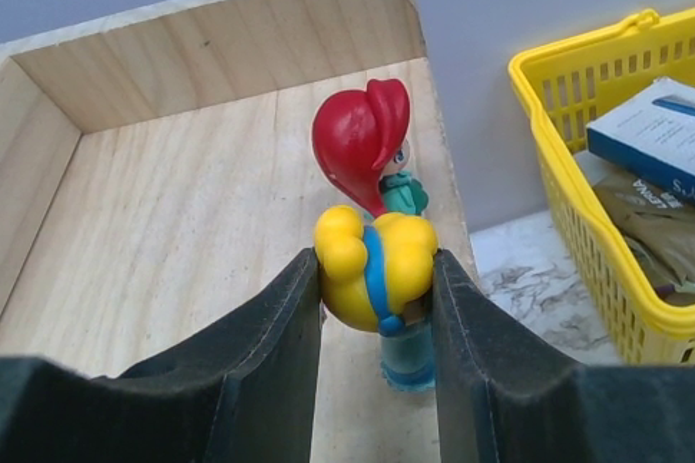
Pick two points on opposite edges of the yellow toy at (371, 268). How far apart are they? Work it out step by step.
Physical size ~ 2.8 cm
Edge pixels: (361, 330), (380, 217)
Size in the image = sqrt((380 - 361)**2 + (330 - 217)**2) = 115 px
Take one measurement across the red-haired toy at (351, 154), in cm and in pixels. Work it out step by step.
Physical size ~ 3.0 cm
Edge pixels: (318, 161), (407, 145)
Size in the image = sqrt((407 - 318)**2 + (161 - 145)**2) = 90 px
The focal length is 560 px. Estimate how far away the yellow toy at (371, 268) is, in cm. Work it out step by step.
Distance = focal length * physical size / size in the image = 560 * 2.8 / 115 = 13.6 cm
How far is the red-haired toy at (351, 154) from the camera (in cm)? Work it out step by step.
Distance = focal length * physical size / size in the image = 560 * 3.0 / 90 = 18.7 cm
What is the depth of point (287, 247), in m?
0.213
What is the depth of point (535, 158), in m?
0.670
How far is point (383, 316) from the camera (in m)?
0.130
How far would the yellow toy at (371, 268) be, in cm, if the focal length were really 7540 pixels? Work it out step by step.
Distance = focal length * physical size / size in the image = 7540 * 2.8 / 115 = 183.6 cm
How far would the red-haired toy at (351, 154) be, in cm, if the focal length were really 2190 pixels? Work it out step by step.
Distance = focal length * physical size / size in the image = 2190 * 3.0 / 90 = 73.0 cm
